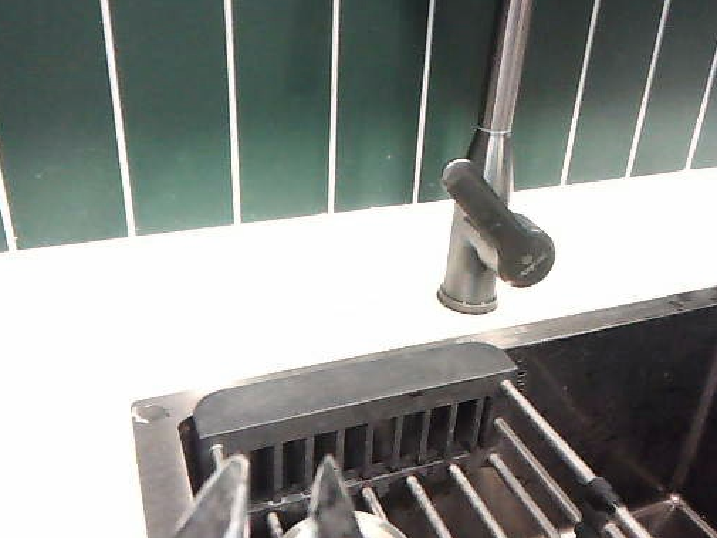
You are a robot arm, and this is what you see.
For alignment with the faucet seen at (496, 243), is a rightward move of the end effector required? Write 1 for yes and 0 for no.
1
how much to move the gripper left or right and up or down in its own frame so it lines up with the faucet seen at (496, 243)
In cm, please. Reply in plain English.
In the gripper's frame, pointing the fingers straight at the faucet seen at (496, 243) calls for a shift of 10.5cm to the right and 13.4cm down.
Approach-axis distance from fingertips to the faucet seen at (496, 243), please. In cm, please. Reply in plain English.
The fingertips would come level with the faucet seen at (496, 243) after a forward move of 30.0cm.
